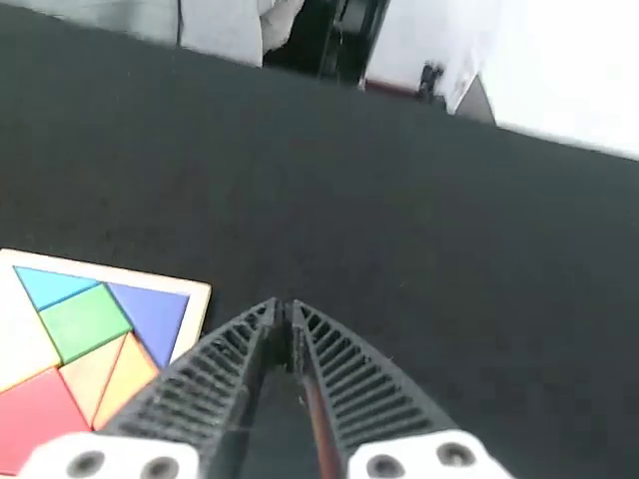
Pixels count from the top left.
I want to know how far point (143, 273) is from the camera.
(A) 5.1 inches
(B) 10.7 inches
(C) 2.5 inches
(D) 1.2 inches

(B) 10.7 inches

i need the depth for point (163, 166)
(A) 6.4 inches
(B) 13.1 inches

(B) 13.1 inches

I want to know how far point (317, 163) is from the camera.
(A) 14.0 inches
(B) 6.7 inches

(A) 14.0 inches

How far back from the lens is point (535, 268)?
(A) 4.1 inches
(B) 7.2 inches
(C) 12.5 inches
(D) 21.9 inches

(C) 12.5 inches

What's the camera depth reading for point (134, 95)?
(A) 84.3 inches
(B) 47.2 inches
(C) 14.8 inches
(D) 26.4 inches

(C) 14.8 inches

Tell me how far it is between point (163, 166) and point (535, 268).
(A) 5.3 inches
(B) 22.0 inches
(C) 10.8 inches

(C) 10.8 inches

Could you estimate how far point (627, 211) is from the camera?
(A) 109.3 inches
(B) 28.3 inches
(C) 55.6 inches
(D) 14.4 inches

(D) 14.4 inches

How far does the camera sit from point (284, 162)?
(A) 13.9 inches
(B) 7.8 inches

(A) 13.9 inches

